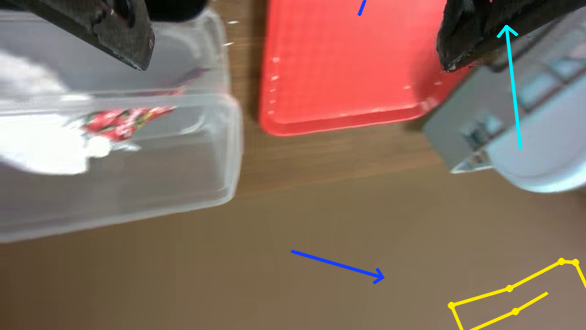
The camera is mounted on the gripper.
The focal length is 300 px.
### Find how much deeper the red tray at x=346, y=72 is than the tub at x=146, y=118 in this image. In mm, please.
56

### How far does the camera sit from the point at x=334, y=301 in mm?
549

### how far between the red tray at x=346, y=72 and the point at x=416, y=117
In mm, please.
183

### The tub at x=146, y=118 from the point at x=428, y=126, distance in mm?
474

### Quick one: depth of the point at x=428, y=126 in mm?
554

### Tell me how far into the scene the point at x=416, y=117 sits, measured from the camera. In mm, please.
491

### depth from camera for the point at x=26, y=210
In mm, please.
301

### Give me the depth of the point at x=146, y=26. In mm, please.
91

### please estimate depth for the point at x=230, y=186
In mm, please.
333

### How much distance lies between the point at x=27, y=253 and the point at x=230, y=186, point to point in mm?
418

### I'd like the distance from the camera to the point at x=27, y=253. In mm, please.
485

